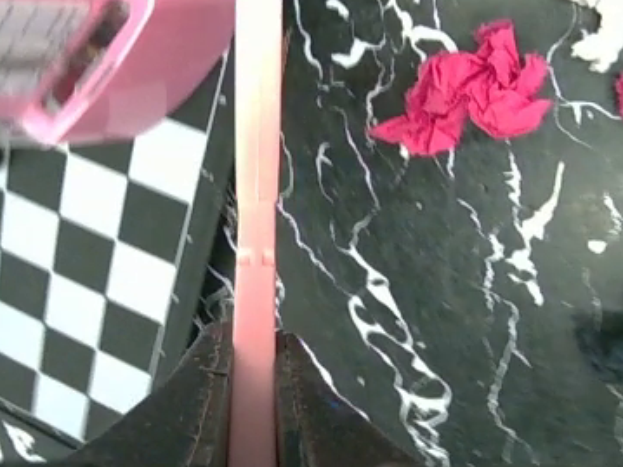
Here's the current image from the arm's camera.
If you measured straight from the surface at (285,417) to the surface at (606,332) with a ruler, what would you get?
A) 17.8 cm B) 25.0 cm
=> B)
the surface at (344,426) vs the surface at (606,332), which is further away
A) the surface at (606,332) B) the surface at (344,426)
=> A)
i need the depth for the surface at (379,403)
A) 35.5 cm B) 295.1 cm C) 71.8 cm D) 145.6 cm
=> A)
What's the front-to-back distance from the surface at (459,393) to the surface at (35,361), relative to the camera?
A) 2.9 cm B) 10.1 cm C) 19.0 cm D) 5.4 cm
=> D)
